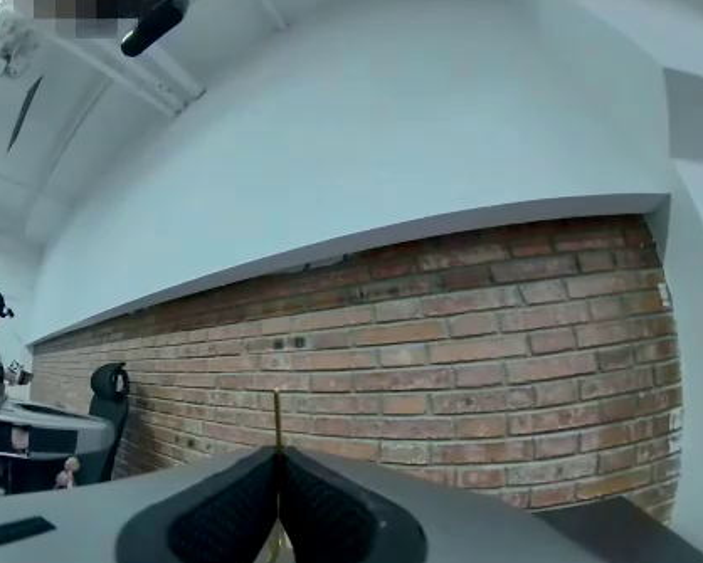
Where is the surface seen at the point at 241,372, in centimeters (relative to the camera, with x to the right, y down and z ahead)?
(-34.5, 28.8, 72.0)

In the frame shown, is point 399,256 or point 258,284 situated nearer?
point 399,256

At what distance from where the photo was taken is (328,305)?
71.7 cm

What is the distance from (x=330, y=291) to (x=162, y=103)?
1.703m

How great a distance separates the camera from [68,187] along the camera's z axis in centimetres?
164.6

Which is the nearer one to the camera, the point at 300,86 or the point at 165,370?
the point at 165,370

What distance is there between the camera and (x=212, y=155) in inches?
37.29

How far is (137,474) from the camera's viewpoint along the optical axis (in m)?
0.674

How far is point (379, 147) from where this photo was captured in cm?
68.3

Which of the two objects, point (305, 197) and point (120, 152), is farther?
point (120, 152)

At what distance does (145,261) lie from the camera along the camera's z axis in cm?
87.1

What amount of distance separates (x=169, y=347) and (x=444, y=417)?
102.7cm

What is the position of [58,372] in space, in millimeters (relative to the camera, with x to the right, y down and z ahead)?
(-2580, 726, 1216)

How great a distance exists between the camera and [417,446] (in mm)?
530

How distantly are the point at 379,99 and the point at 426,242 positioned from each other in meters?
0.477

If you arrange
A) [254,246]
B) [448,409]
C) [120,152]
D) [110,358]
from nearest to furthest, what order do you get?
1. [448,409]
2. [254,246]
3. [110,358]
4. [120,152]

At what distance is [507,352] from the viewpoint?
55.8 cm

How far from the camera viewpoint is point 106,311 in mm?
896

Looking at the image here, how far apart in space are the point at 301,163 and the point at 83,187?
288.3 cm

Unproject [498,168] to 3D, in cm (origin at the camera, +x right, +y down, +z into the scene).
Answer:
(34.6, -26.3, 57.0)

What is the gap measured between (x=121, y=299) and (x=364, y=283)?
3.525 ft

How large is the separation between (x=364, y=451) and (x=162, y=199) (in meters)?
1.320

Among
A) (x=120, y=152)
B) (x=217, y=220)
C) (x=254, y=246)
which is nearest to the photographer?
(x=254, y=246)
